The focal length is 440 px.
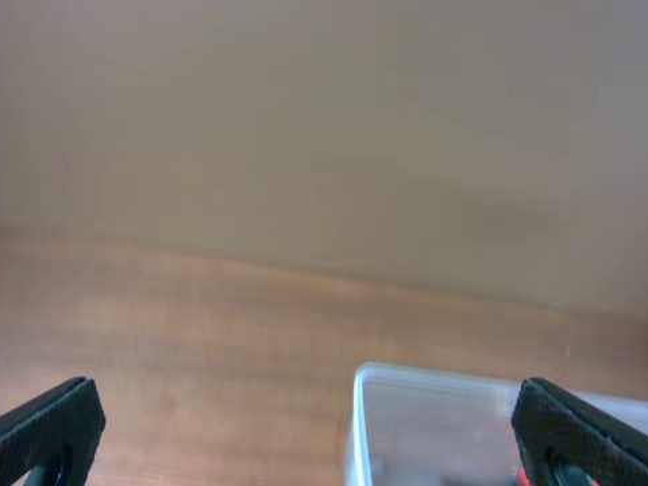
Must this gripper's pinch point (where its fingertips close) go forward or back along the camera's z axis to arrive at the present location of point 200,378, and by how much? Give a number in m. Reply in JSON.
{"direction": "forward", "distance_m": 0.358}

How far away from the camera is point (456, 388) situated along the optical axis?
377mm

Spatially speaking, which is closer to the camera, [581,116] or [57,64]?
[57,64]

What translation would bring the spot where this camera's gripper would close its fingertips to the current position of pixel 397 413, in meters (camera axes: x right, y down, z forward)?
(0.068, 0.116, 0.291)

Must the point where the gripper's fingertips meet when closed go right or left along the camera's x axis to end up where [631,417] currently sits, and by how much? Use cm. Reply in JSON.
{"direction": "right", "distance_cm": 28.2}

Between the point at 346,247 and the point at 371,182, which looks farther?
the point at 346,247

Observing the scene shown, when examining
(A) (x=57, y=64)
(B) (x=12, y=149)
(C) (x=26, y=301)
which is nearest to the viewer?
(C) (x=26, y=301)

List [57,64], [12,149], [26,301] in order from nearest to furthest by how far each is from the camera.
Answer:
[26,301], [57,64], [12,149]

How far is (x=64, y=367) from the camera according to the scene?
431mm

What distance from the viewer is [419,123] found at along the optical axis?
0.599 m

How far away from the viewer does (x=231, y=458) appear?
0.379 metres

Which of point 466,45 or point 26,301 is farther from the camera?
point 466,45

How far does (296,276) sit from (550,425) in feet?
1.953

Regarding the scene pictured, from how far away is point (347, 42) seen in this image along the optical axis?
1.805 ft

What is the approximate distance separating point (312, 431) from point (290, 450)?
0.102 ft

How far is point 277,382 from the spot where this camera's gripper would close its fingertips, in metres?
0.396

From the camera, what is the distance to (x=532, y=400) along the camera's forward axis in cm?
9.0

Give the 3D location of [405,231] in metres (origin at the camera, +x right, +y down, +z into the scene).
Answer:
(0.124, -0.017, 0.673)

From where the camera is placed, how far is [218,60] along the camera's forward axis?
1.821 feet

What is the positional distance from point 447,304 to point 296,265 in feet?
0.797

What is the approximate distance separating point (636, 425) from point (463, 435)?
0.156 m

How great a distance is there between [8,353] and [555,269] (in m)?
0.750

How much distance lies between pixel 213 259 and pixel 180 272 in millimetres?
60

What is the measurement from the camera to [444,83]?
22.69 inches

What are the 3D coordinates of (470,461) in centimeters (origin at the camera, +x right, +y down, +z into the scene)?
(14.0, 20.9, 42.1)

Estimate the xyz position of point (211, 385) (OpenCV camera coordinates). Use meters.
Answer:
(-0.117, 0.147, 0.448)

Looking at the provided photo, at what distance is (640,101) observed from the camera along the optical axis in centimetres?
59.3
